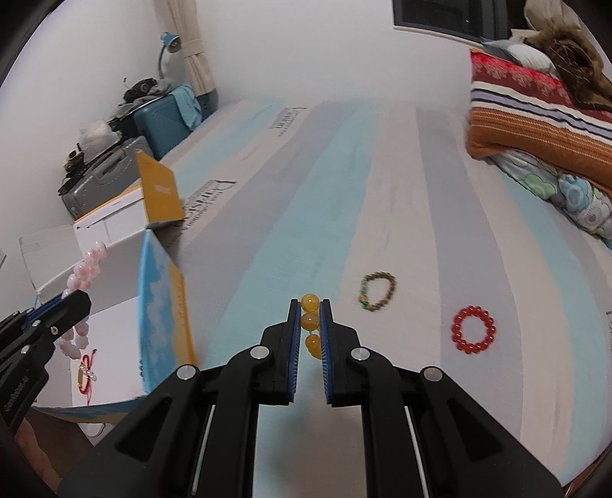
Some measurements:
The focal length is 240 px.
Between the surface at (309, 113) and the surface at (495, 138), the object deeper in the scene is the surface at (309, 113).
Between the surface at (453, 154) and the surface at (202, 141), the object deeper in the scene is the surface at (202, 141).
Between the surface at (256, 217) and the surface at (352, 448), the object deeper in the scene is the surface at (256, 217).
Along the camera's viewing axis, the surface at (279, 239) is 407 mm out.
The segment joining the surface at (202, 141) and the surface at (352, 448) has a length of 1023 mm.
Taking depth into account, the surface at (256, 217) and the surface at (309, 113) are 648 mm apart.
